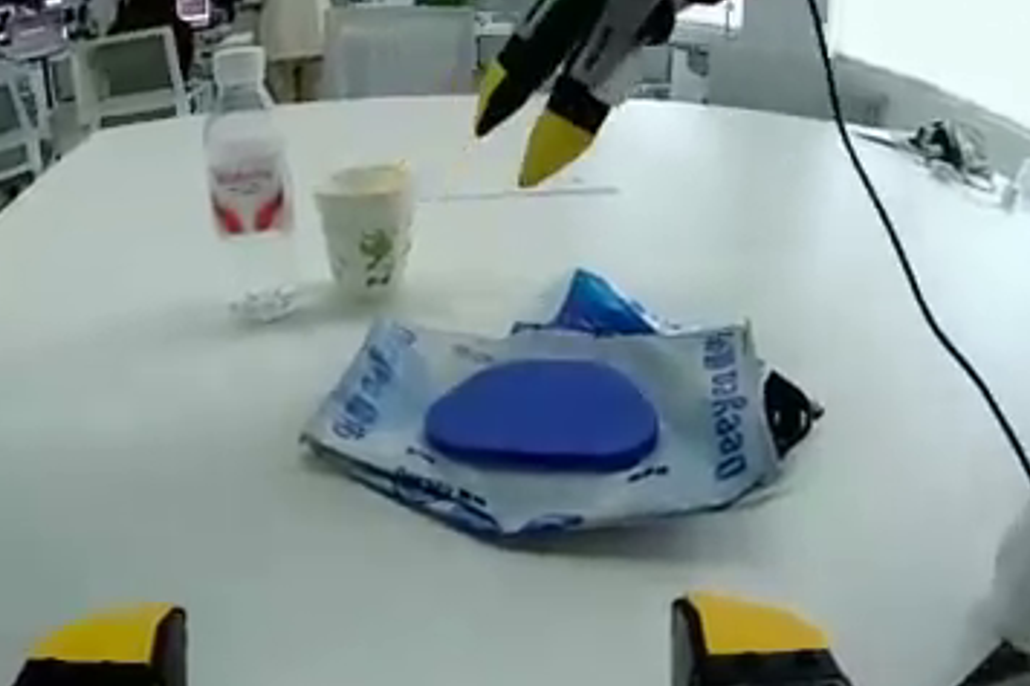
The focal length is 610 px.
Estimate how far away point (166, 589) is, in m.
0.22
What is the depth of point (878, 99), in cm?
200.1
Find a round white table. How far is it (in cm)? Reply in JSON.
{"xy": [354, 612], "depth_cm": 21.8}
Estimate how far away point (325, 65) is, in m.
1.67
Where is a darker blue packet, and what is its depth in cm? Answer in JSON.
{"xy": [603, 311], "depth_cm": 35.1}
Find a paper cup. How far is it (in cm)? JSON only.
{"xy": [368, 227], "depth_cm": 38.7}
